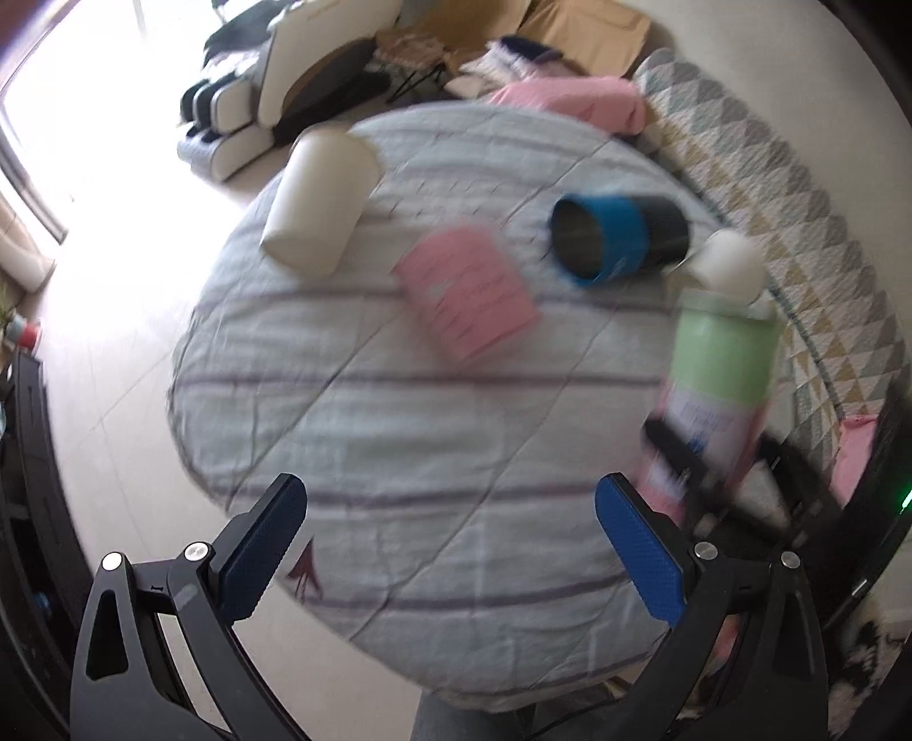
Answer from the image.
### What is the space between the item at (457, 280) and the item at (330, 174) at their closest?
46 mm

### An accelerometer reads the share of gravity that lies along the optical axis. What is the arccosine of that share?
22 deg

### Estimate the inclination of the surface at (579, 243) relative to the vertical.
23 deg

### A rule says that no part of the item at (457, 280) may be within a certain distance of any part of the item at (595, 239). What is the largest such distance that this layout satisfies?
67 mm

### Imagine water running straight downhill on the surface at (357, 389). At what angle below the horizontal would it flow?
0 deg

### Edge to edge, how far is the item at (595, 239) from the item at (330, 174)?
125 mm

